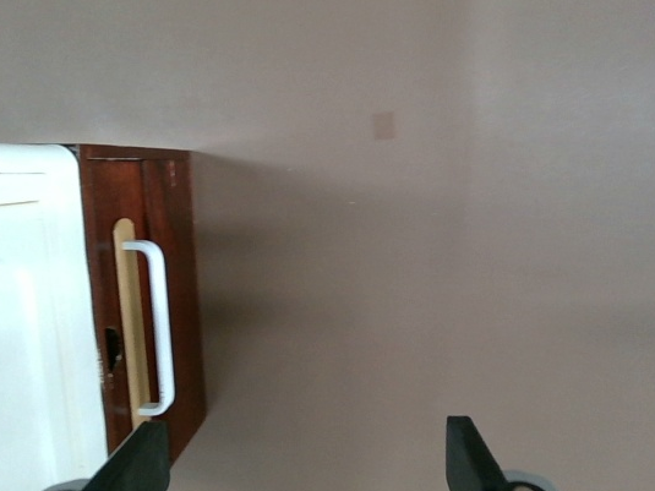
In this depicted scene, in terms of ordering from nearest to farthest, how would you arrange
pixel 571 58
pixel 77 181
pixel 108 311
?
pixel 77 181
pixel 108 311
pixel 571 58

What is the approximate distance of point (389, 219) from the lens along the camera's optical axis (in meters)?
0.55

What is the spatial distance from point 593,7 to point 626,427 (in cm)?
48.0

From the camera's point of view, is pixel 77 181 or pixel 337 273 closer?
pixel 77 181

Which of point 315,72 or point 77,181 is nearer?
point 77,181

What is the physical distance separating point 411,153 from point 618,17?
0.816 ft

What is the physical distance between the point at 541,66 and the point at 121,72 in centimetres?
47.2

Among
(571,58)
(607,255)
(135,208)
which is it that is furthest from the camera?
(607,255)

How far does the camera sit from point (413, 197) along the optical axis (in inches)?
21.37

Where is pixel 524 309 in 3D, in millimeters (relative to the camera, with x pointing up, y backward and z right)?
(-75, -549, 232)

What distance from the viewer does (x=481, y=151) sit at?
524 mm

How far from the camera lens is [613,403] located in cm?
55.6

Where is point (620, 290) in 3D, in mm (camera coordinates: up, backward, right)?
(-52, -531, 335)

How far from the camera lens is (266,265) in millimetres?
581

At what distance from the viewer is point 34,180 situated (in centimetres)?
32.7

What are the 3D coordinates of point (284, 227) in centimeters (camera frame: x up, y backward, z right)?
(2.2, -56.9, -5.1)

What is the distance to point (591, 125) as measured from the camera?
503 millimetres

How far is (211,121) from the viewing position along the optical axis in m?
0.56

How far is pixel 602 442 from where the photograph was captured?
0.57m

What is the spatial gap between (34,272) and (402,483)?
0.51 metres

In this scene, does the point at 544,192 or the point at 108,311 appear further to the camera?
the point at 544,192

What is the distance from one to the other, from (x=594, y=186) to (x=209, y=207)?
1.445 ft

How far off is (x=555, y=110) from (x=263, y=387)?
0.48 m
